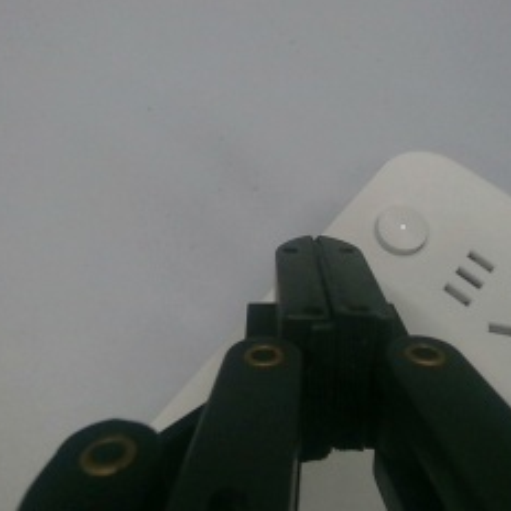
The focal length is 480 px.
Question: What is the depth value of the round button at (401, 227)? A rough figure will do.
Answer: Approximately 13 centimetres.

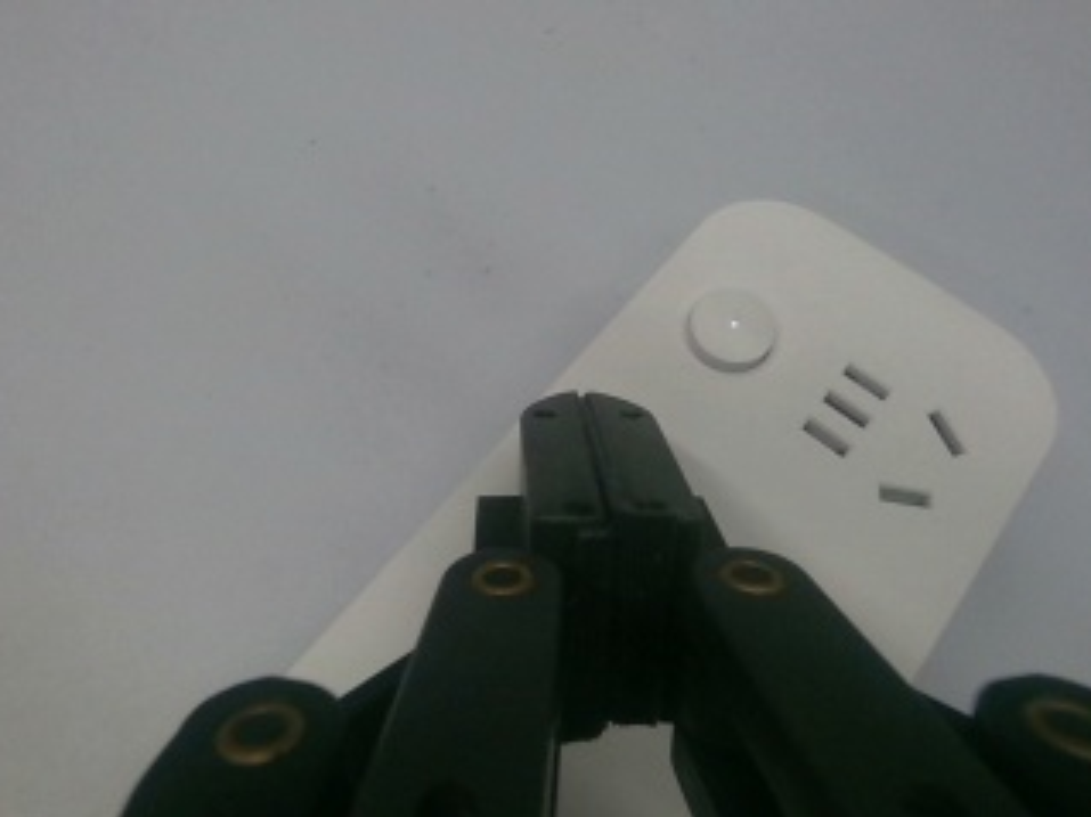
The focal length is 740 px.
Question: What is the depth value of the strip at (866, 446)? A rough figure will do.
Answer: Approximately 11 centimetres.

